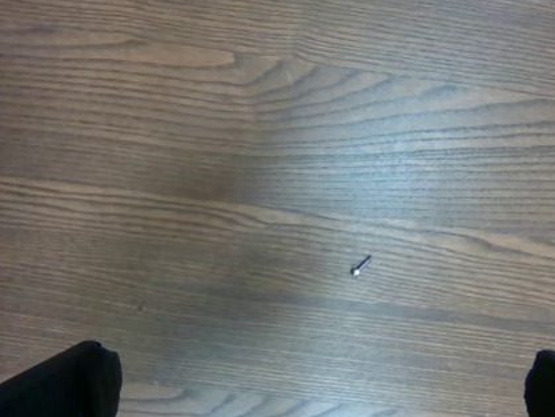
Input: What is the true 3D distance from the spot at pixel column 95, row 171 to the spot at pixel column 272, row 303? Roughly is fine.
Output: about 183 mm
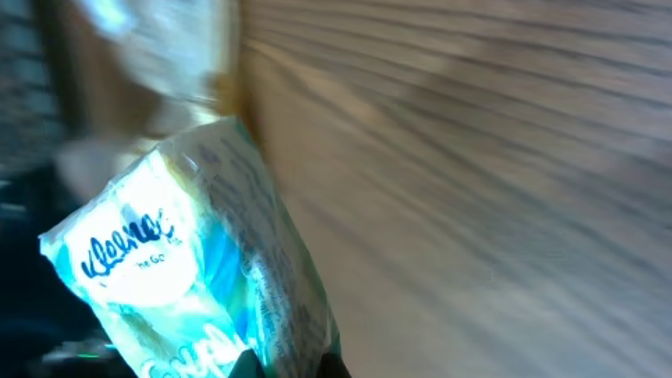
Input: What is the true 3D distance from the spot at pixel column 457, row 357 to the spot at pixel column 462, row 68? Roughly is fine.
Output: about 124 mm
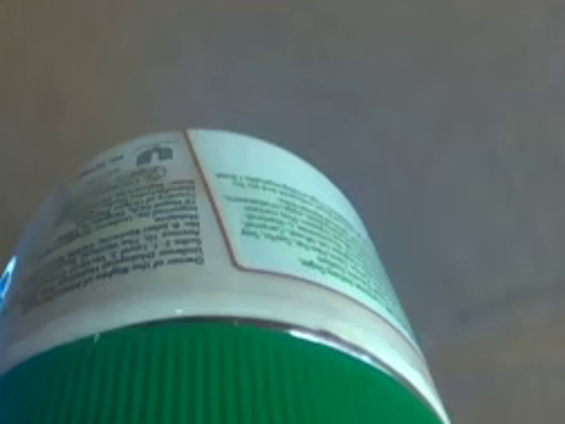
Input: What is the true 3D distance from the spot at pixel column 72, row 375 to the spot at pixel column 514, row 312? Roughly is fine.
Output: about 149 mm
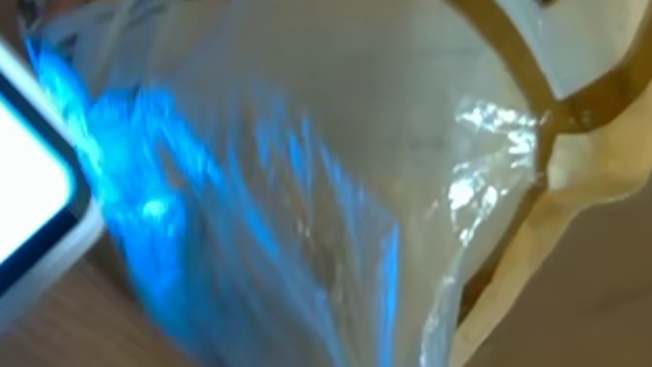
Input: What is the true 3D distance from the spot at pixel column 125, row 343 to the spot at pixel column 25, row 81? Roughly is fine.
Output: about 137 mm
